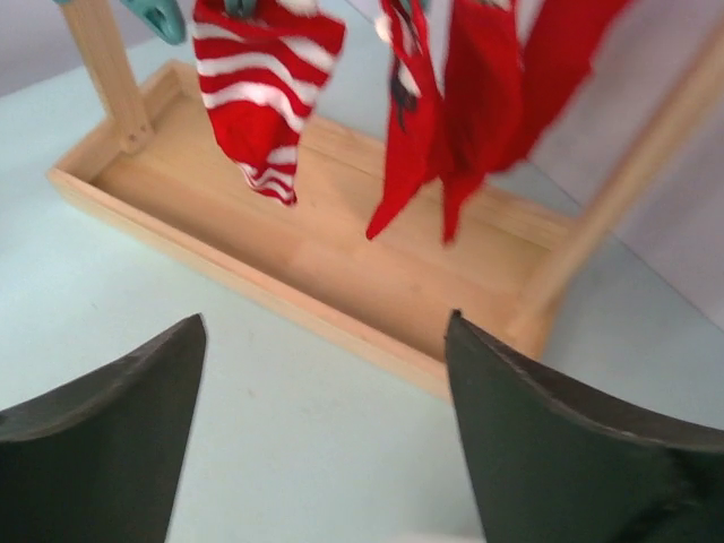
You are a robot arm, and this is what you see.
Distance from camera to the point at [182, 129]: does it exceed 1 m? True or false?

False.

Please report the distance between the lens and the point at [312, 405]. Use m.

The point at [312, 405] sits about 0.482 m away.

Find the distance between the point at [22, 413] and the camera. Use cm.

It's 7.5 cm away.

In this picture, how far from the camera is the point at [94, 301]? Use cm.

52.1 cm or so.

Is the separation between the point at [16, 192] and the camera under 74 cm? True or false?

True.

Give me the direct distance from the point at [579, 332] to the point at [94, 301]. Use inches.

Somewhere around 20.9 in.

